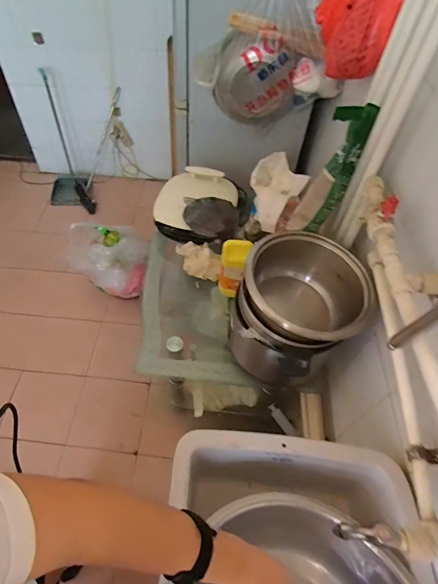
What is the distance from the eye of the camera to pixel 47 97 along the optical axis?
5.810 ft

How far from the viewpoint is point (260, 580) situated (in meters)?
0.402

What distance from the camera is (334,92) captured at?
1.221m

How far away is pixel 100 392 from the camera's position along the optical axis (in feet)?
4.734

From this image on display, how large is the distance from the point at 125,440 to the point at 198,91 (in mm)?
1347

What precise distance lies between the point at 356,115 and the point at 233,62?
22.56 inches

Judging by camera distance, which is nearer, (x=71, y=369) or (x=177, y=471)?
(x=177, y=471)

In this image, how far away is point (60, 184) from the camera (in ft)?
6.831

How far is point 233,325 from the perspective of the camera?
0.943 metres

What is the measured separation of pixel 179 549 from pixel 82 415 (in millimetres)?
1181

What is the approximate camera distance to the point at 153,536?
345 mm

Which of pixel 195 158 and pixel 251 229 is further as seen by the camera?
pixel 195 158

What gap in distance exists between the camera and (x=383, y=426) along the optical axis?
750 millimetres

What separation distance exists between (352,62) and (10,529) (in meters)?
1.149

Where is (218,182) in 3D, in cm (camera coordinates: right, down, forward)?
(-0.9, -39.5, 128.9)

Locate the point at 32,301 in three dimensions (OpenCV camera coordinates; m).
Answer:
(-0.939, 0.046, 1.690)

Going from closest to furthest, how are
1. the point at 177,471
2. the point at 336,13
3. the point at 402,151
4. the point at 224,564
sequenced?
the point at 224,564
the point at 177,471
the point at 402,151
the point at 336,13

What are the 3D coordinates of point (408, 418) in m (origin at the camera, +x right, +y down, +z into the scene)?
(0.304, 0.207, 0.607)

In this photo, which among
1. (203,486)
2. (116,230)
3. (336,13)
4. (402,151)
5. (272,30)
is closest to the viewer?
(203,486)

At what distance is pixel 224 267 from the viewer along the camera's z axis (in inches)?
40.59

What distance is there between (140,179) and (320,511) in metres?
2.006

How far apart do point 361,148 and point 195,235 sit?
52.2cm

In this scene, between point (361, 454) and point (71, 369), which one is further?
point (71, 369)
